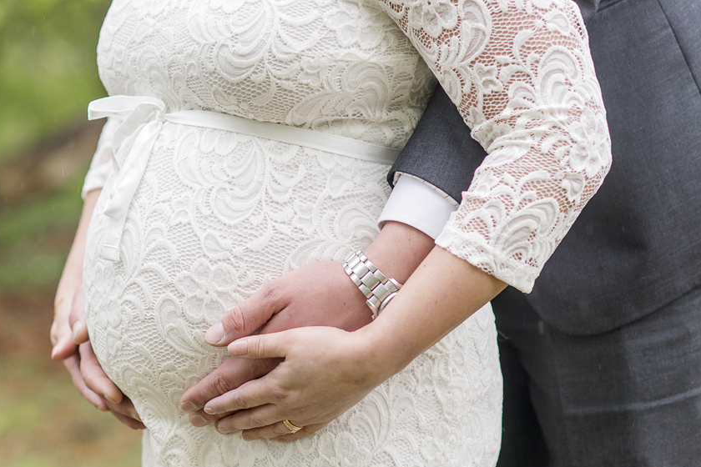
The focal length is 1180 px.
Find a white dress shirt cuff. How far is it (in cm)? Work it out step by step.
Position in the image: (418, 205)
Endpoints: (387, 198), (451, 214)
Size in pixels = sqrt((451 - 387)^2 + (214 - 198)^2) = 66 px
Real size ≈ 6.4 cm
Distance = focal length * real size / size in pixels = 1180 * 6.4 / 66 = 114.4 cm
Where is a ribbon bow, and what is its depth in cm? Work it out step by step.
Position in the image: (134, 157)
Endpoints: (112, 259), (136, 97)
Size in pixels = sqrt((136 - 112)^2 + (259 - 97)^2) = 164 px
Real size ≈ 17.5 cm
Distance = focal length * real size / size in pixels = 1180 * 17.5 / 164 = 125.9 cm
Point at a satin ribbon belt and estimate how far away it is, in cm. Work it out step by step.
Position in the image: (151, 125)
Endpoints: (115, 155), (395, 149)
Size in pixels = sqrt((395 - 115)^2 + (155 - 149)^2) = 280 px
Real size ≈ 29.7 cm
Distance = focal length * real size / size in pixels = 1180 * 29.7 / 280 = 125.2 cm
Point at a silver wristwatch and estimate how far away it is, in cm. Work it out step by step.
Position in the image: (370, 281)
Endpoints: (350, 255), (387, 302)
Size in pixels = sqrt((387 - 350)^2 + (302 - 255)^2) = 60 px
Real size ≈ 5.8 cm
Distance = focal length * real size / size in pixels = 1180 * 5.8 / 60 = 114.1 cm
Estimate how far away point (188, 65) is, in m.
1.168
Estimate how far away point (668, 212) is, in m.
1.323
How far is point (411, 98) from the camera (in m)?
1.204
